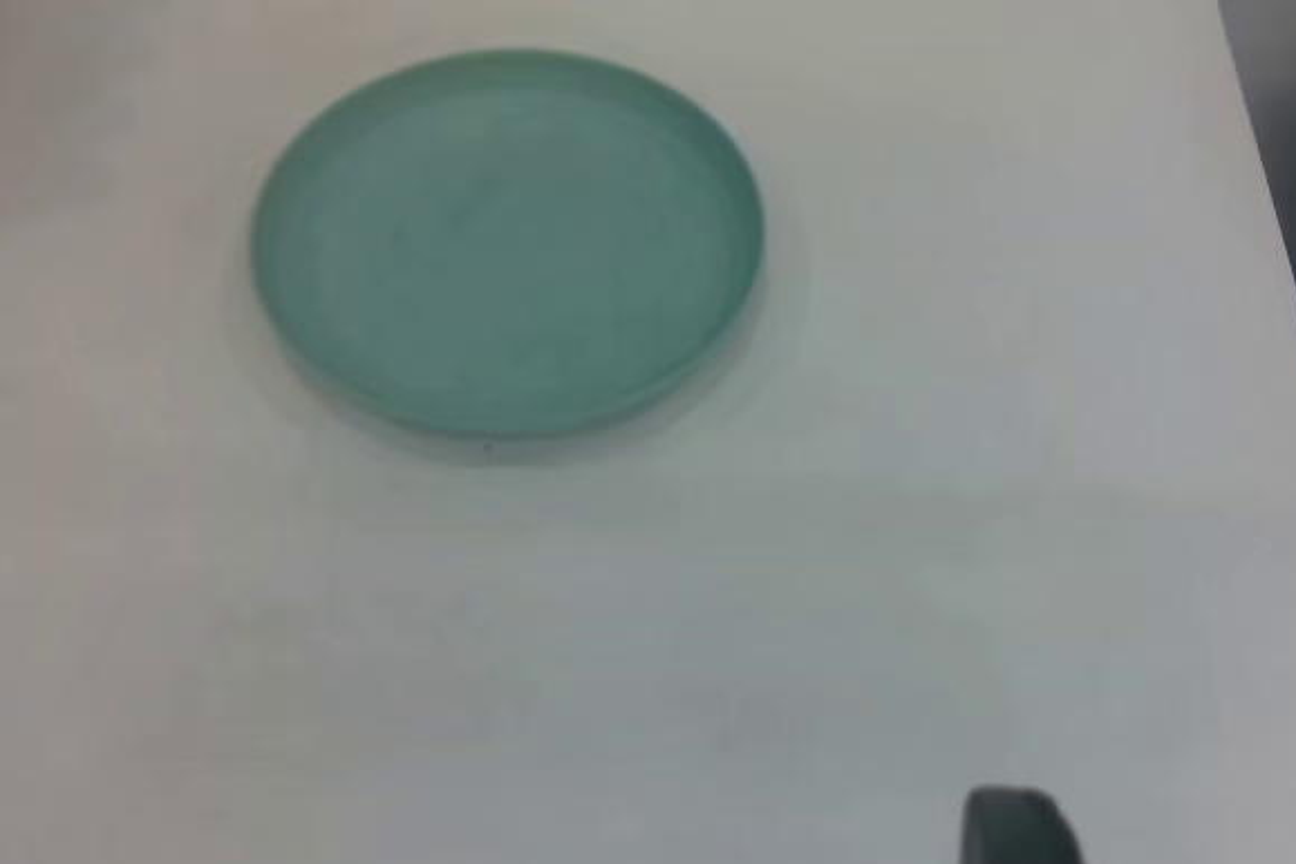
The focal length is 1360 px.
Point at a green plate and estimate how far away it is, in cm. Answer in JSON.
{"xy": [504, 236], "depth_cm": 55.8}
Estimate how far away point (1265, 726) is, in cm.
46.5
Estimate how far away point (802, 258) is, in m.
0.56
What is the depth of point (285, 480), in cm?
50.2
